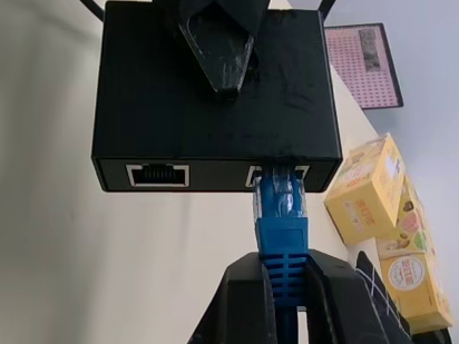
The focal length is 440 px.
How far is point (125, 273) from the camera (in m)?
0.221
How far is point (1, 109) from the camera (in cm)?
19.2
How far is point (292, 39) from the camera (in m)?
0.113
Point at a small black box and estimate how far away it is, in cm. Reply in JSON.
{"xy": [166, 137], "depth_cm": 10.2}
